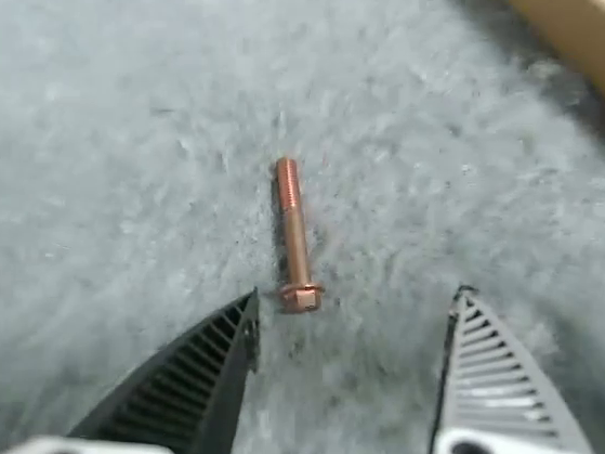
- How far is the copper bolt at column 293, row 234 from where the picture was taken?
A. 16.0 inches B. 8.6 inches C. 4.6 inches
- B
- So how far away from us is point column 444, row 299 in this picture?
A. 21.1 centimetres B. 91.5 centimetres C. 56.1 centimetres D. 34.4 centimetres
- A
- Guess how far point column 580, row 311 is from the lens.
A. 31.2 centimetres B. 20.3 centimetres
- B
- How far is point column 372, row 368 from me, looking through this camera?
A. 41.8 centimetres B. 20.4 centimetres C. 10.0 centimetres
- B
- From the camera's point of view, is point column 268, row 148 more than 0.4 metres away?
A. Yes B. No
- B
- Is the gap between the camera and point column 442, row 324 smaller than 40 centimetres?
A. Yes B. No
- A
